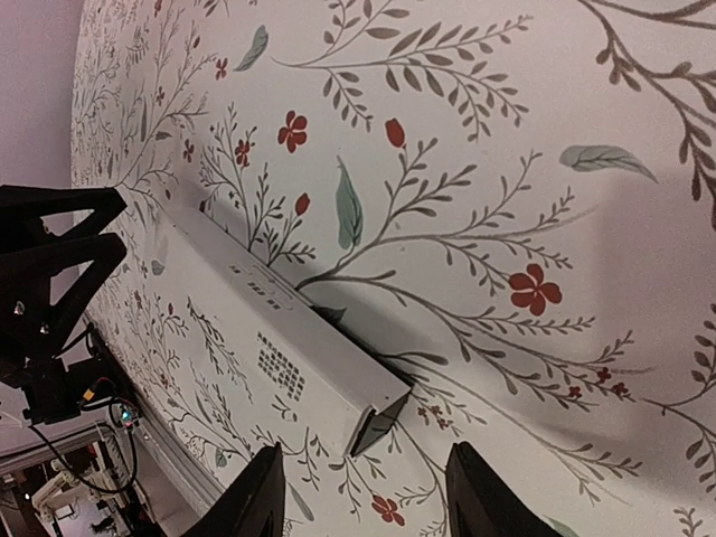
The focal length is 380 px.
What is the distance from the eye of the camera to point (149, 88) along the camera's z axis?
229 millimetres

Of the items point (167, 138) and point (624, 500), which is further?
point (167, 138)

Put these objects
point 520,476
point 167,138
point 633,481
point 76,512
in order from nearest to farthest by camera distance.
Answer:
point 633,481
point 520,476
point 167,138
point 76,512

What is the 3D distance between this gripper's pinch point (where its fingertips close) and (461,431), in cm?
4.2

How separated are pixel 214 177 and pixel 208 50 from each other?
0.071 meters

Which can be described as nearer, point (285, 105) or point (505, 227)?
point (505, 227)

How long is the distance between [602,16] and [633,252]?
2.36 inches

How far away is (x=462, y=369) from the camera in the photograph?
0.114 meters

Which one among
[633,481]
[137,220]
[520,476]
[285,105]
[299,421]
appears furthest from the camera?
[137,220]

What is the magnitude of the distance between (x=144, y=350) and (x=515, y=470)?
34.2cm

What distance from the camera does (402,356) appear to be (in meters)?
0.129

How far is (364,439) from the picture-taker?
0.116 m

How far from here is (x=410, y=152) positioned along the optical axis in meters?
0.112

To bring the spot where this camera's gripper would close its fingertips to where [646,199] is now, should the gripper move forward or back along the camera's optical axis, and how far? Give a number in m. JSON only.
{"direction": "back", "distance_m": 0.021}

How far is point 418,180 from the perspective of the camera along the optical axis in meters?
0.112

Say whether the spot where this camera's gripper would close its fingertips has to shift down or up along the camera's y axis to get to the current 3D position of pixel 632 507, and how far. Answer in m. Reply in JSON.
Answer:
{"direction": "down", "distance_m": 0.022}

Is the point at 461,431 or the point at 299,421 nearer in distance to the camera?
the point at 461,431

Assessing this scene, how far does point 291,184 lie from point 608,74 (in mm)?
117

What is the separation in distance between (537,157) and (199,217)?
16.3 cm

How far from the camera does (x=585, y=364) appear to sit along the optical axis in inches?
3.50

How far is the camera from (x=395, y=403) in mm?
118

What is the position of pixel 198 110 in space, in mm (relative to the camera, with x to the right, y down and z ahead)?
(-89, -86, 186)

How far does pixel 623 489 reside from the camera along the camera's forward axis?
8.3 cm

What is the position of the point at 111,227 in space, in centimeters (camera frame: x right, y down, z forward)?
(-25.4, -4.0, 33.3)

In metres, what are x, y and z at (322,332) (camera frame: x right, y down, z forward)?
(-0.013, 0.024, 0.136)

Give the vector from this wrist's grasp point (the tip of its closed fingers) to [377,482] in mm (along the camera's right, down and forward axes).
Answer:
(7, 43, 57)
